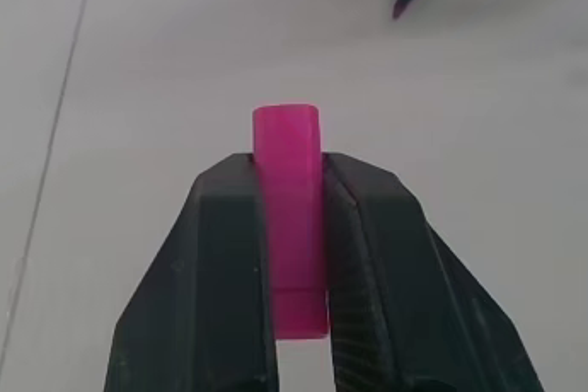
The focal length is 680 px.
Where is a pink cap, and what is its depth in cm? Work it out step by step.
Pixel: (287, 128)
Edges: (286, 106), (295, 338)
Size in the image = sqrt((295 - 286)**2 + (338 - 106)**2) = 232 px
True size ~ 3.1 cm
Depth = focal length * true size / size in the image = 680 * 3.1 / 232 = 9.1 cm
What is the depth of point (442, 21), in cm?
25.6
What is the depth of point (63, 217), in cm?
27.6
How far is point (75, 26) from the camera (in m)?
0.35
